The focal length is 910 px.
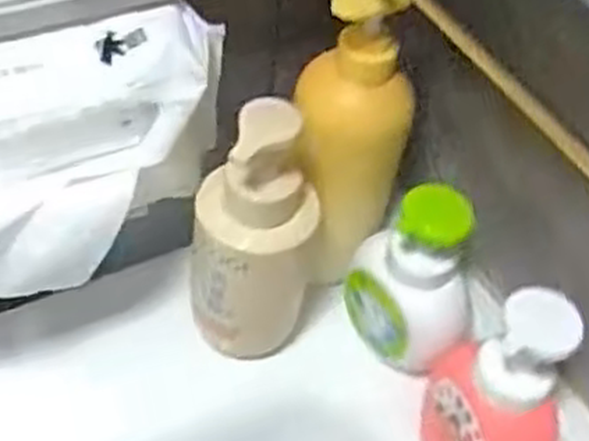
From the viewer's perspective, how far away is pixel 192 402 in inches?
25.01

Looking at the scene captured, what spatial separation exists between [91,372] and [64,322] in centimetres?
4.1

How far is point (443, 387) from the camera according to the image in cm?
57.3

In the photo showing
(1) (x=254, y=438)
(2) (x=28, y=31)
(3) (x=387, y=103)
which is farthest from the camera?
(1) (x=254, y=438)

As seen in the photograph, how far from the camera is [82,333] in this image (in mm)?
642

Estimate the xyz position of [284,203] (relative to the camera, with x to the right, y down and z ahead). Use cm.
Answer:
(-0.6, -1.0, 55.6)

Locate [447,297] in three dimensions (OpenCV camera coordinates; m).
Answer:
(0.100, 0.050, 0.598)

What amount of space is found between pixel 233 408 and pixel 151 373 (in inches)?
2.47

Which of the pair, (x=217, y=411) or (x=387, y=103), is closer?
(x=387, y=103)

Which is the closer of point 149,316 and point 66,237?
point 66,237

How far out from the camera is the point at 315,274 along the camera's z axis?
2.088 feet

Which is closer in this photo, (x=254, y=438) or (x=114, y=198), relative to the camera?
(x=114, y=198)

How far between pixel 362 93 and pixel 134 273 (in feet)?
0.720

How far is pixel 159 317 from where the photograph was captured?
0.649m

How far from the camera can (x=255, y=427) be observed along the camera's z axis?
2.067 ft

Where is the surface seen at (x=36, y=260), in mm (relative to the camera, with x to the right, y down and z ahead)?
(-148, 23, 519)

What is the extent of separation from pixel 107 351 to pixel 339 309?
0.545 ft

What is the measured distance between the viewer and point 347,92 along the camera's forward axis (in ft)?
1.851

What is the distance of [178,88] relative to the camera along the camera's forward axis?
0.525m

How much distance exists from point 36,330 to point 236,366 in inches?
5.64

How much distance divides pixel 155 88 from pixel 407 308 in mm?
222

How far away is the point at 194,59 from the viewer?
1.755 feet

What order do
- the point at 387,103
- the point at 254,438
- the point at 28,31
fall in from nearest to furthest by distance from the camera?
the point at 28,31, the point at 387,103, the point at 254,438
